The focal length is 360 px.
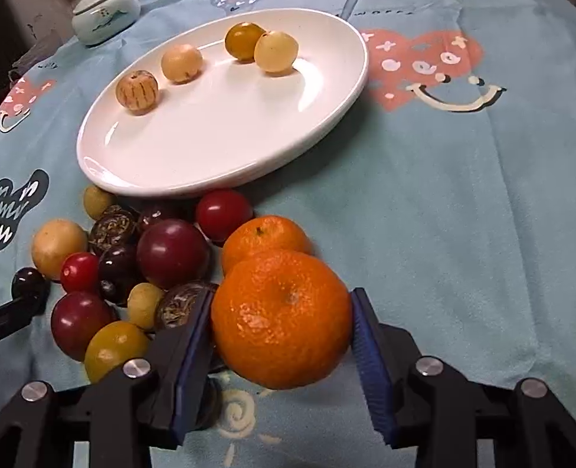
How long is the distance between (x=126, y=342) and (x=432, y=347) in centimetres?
14.3

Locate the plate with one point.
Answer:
[319,116]

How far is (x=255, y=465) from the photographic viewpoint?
13.8cm

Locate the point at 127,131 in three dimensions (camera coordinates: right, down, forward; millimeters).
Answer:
(-149, -92, 302)

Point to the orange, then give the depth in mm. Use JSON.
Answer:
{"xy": [280, 318], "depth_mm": 104}

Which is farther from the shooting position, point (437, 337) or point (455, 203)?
point (455, 203)

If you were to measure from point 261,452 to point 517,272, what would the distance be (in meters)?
0.150

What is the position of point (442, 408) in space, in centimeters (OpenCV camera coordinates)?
(3.2, 3.7, 6.4)

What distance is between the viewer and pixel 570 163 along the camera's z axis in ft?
0.588

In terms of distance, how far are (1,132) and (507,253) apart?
0.628 meters

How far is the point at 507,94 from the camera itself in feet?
0.752

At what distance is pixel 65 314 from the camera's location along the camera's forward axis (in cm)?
16.8

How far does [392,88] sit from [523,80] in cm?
11.5

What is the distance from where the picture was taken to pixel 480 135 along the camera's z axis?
0.704ft

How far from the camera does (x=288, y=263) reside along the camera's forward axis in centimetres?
11.7

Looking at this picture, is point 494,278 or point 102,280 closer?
point 494,278

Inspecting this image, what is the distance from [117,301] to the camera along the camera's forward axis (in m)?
0.192

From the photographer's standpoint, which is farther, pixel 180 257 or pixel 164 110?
pixel 164 110

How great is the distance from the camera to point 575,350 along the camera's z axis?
125 mm
